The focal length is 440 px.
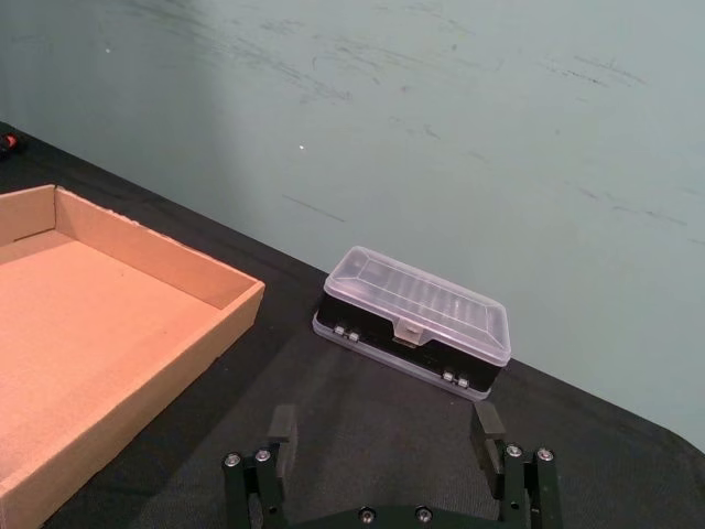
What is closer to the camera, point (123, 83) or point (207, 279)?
point (207, 279)

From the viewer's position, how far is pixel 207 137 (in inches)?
29.83

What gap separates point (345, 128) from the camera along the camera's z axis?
66.8 centimetres

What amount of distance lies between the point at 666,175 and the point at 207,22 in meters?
0.701

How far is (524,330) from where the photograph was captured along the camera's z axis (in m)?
0.682

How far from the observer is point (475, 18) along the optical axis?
22.00 inches

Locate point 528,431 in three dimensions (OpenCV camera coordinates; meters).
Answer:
(0.140, 0.131, 0.341)

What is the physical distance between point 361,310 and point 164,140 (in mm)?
630

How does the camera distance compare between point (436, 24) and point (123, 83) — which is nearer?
point (436, 24)

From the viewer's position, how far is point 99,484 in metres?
0.203

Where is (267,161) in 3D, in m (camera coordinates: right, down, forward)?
(-0.142, -0.176, 0.734)

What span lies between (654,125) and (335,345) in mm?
491

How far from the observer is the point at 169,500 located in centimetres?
20.7

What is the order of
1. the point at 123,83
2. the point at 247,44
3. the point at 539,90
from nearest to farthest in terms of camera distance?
the point at 539,90
the point at 247,44
the point at 123,83

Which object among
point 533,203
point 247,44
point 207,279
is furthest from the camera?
point 247,44

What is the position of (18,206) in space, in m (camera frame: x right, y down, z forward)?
(-0.254, -0.045, 0.328)

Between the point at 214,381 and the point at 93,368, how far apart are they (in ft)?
0.234

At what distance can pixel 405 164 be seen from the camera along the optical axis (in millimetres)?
656

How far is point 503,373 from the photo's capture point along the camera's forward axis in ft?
1.312

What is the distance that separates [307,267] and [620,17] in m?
0.471

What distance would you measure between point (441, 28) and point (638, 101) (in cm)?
26.5

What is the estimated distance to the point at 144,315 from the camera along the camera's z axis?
0.311 m

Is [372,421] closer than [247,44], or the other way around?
[372,421]
